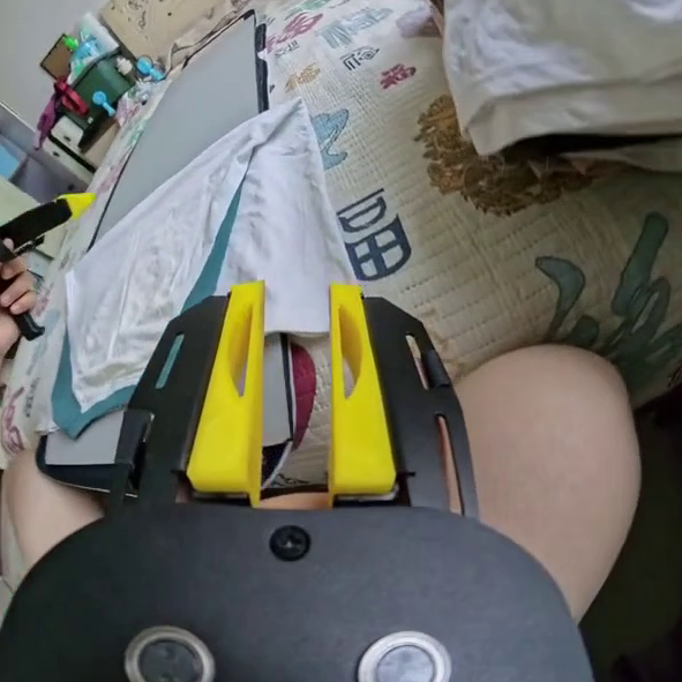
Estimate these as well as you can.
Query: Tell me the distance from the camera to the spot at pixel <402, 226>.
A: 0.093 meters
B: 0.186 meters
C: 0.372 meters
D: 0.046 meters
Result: C
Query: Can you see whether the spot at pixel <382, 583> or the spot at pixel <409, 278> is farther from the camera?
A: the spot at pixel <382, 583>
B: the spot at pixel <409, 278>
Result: B
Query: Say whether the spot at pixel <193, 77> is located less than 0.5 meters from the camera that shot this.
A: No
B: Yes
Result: A
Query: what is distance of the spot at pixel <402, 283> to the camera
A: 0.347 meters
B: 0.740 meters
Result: A
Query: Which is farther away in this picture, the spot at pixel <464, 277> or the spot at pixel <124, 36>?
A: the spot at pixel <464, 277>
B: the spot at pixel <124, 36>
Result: B
